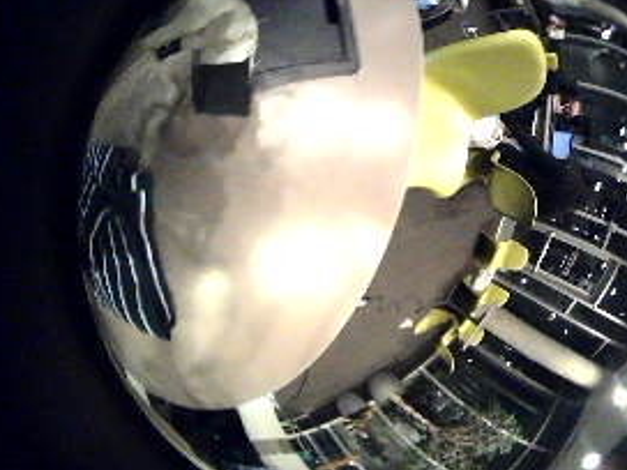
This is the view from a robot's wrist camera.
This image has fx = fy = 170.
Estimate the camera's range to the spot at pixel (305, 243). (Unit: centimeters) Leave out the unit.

16.7

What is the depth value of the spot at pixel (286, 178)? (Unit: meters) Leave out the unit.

0.139

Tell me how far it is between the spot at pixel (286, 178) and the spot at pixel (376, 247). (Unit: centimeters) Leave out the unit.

12.6

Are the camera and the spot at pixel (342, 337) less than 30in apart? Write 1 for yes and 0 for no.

0

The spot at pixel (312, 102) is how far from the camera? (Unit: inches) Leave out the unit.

4.6

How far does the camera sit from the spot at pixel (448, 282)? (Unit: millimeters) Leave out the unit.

1858

